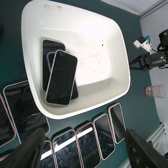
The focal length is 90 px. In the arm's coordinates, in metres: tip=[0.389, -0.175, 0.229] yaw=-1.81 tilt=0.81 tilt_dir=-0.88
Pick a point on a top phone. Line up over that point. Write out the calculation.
Top phone: at (61, 78)
Where the gripper would land: (52, 114)
Gap right in the picture ≈ 0.027 m
Gap up in the picture ≈ 0.083 m
Picture right, in the arm's axes = (cos(yaw), sin(yaw)) = (cos(-1.81), sin(-1.81)) = (-0.237, -0.972)
Picture up, in the arm's axes = (-sin(yaw), cos(yaw)) = (0.972, -0.237)
Move = gap right × picture right + gap up × picture up = 0.027 × (-0.237, -0.972) + 0.083 × (0.972, -0.237) = (0.074, -0.046) m
New position = tip + move = (0.389, -0.175) + (0.074, -0.046) = (0.463, -0.221) m
Length of the move = √(0.074² + (-0.046)²) = 0.087 m
Lined up before the move (within 0.02 m)? 0.087 ≥ 0.02, so no
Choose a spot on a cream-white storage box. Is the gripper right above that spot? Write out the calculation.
Cream-white storage box: at (97, 36)
Where the gripper would land: (52, 114)
Gap right in the picture ≈ 0.189 m
Gap up in the picture ≈ 0.275 m
Picture right, in the arm's axes = (cos(yaw), sin(yaw)) = (cos(-1.81), sin(-1.81)) = (-0.237, -0.972)
Picture up, in the arm's axes = (-sin(yaw), cos(yaw)) = (0.972, -0.237)
Move = gap right × picture right + gap up × picture up = 0.189 × (-0.237, -0.972) + 0.275 × (0.972, -0.237) = (0.223, -0.249) m
New position = tip + move = (0.389, -0.175) + (0.223, -0.249) = (0.612, -0.424) m
Length of the move = √(0.223² + (-0.249)²) = 0.334 m
Lined up (within 0.02 m)? 0.334 ≥ 0.02, so no
